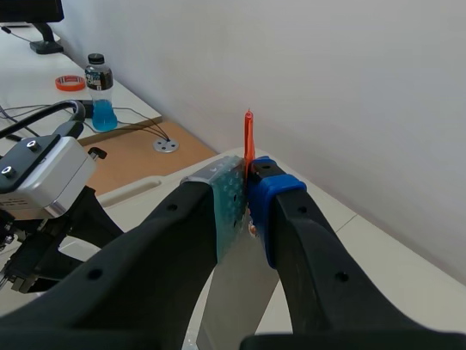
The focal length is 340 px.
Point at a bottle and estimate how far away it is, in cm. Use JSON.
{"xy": [98, 71], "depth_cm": 91.2}
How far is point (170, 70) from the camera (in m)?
1.054
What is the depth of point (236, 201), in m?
0.121
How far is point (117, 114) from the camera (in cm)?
109.6
